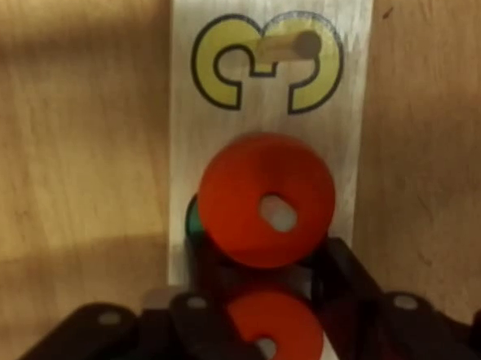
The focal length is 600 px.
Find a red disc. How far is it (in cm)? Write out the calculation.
Location: (266, 165)
Opposite edges: (221, 151), (312, 249)
Size in the image = √((312 − 221)² + (249 − 151)²) = 134 px
Physical size ≈ 3.6 cm
Distance from the camera = focal length × physical size / size in the image = 600 × 3.6 / 134 = 16.1 cm
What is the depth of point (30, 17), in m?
0.165
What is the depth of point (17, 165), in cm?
17.4
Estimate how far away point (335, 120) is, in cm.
17.7
